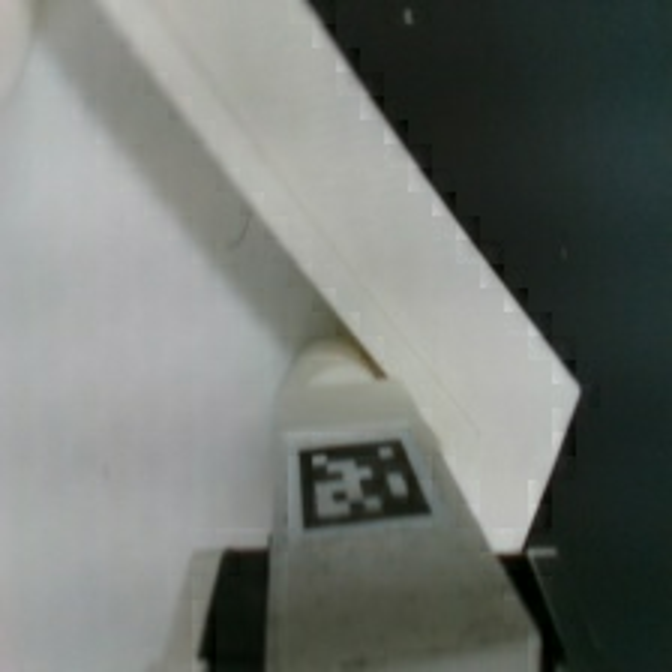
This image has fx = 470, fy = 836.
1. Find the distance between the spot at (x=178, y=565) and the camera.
Approx. 14.0 centimetres.
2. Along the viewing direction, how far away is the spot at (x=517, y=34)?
Approx. 14.1 centimetres.
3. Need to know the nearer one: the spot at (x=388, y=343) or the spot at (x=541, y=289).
The spot at (x=388, y=343).
